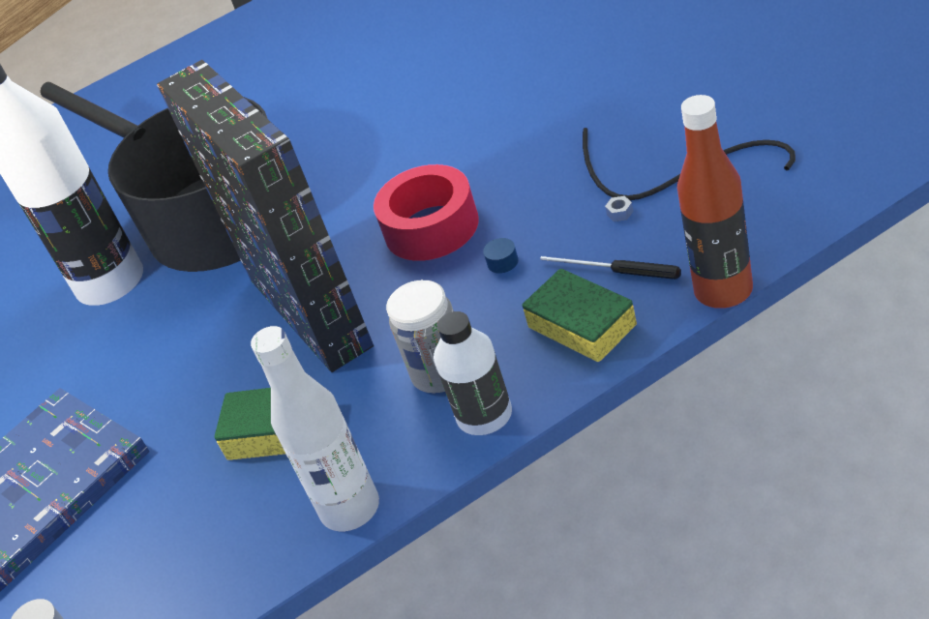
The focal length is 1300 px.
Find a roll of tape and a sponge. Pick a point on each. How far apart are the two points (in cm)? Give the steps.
Roll of tape: pixel (418, 197), depth: about 152.9 cm
Sponge: pixel (580, 314), depth: about 130.3 cm
Offset across the image: about 21.8 cm
Depth offset = 152.9 - 130.3 = 22.6 cm
Straight-line distance = sqrt(offset across the image^2 + depth offset^2) = sqrt(21.8^2 + 22.6^2) = 31.4 cm
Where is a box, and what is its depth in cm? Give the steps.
Position in the image: (267, 212)
Edges: (199, 61), (344, 365)
Apparent size = sqrt((344 - 199)^2 + (365 - 61)^2) = 337 px
True size: about 34.7 cm
Depth = focal length * true size / apparent size = 1300 * 34.7 / 337 = 133.9 cm
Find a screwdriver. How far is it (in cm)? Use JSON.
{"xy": [629, 267], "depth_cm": 136.8}
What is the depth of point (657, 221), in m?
1.43
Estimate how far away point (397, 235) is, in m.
1.46
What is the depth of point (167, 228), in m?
1.51
